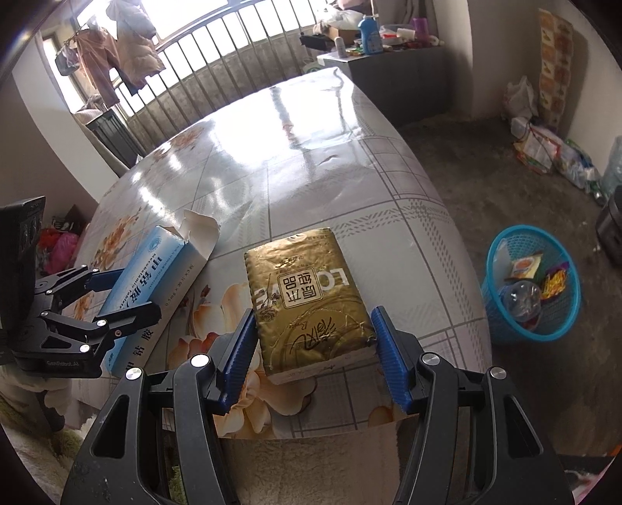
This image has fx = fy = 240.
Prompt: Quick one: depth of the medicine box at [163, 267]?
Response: Around 15.1 cm

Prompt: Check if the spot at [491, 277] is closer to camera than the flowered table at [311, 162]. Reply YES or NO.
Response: NO

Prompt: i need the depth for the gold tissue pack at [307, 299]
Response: Around 10.8 cm

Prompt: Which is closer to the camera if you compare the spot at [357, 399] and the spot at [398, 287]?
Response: The spot at [357, 399]

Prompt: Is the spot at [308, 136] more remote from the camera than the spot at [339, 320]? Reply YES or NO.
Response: YES

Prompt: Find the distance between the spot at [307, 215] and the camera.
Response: Around 17.8 cm

